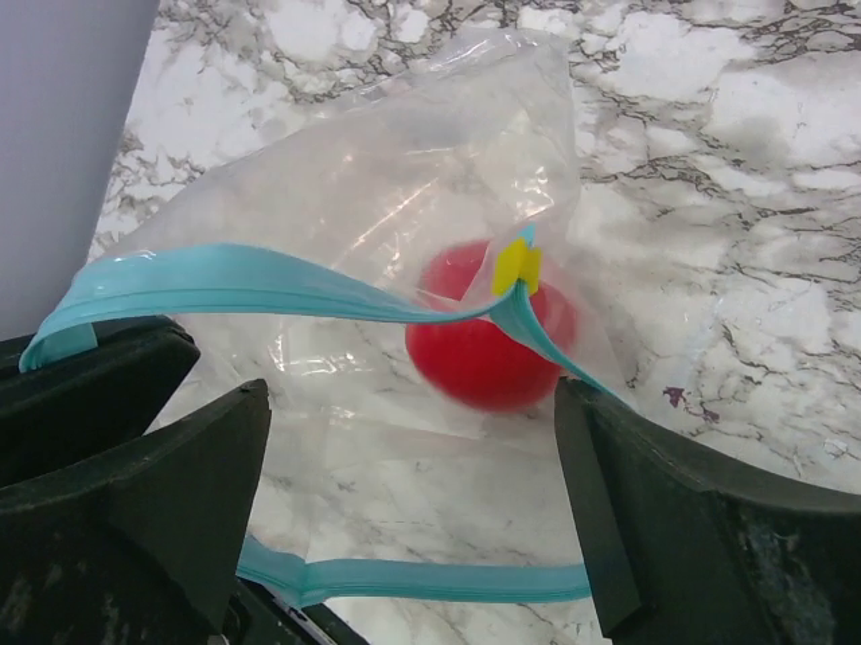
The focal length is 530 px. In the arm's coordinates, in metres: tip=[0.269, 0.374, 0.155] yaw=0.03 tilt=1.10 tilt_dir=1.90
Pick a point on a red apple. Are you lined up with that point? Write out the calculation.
Red apple: at (515, 376)
Where the gripper would land if lowered vertically: (518, 397)
Error right in the picture ≈ 0.001 m
Error up in the picture ≈ 0.008 m
Picture right, in the arm's axes = (cos(yaw), sin(yaw)) = (cos(0.03), sin(0.03)) = (1.000, 0.030)
Picture up, in the arm's axes = (-sin(yaw), cos(yaw)) = (-0.030, 1.000)
Move = error right * picture right + error up * picture up = 0.001 * (1.000, 0.030) + 0.008 * (-0.030, 1.000) = (0.001, 0.008) m
Goal = tip + move = (0.269, 0.374) + (0.001, 0.008) = (0.270, 0.382) m
Length of the move = sqrt(0.001^2 + 0.008^2) = 0.008 m
Lined up (within 0.02 m)? 0.008 < 0.02, so yes
